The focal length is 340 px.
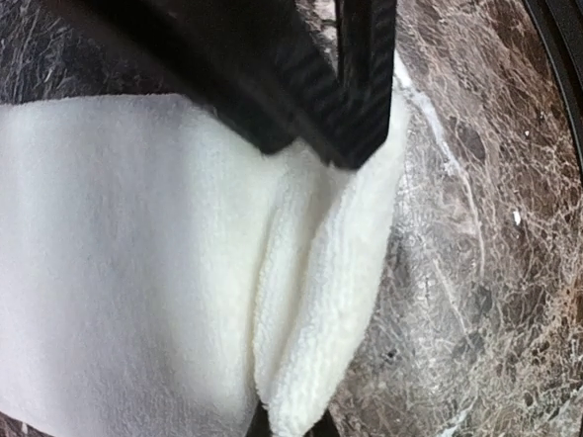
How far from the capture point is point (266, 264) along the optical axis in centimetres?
9.2

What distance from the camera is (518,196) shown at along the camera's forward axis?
0.347 ft

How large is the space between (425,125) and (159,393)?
0.419 feet

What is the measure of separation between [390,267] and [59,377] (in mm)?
127

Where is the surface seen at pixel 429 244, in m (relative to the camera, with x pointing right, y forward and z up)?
(0.045, 0.105, -0.008)

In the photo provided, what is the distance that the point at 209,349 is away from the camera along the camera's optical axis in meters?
0.095

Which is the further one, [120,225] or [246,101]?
[120,225]

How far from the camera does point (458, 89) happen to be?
108 millimetres

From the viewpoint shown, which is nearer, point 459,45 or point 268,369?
point 268,369

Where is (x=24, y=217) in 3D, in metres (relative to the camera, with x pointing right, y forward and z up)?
(-0.102, 0.102, 0.001)

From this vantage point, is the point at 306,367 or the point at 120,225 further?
the point at 120,225

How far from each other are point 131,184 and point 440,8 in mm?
135

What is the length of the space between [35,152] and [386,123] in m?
0.123

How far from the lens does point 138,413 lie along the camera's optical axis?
96mm

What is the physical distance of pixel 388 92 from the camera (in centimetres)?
6.9

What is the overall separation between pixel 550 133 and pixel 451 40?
0.183 feet

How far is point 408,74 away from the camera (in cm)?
10.9

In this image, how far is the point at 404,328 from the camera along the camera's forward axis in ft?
0.339

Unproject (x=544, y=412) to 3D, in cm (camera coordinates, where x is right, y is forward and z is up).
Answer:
(10.9, 10.0, -8.2)

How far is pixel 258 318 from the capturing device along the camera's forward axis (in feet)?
0.301

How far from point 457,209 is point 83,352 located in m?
0.139
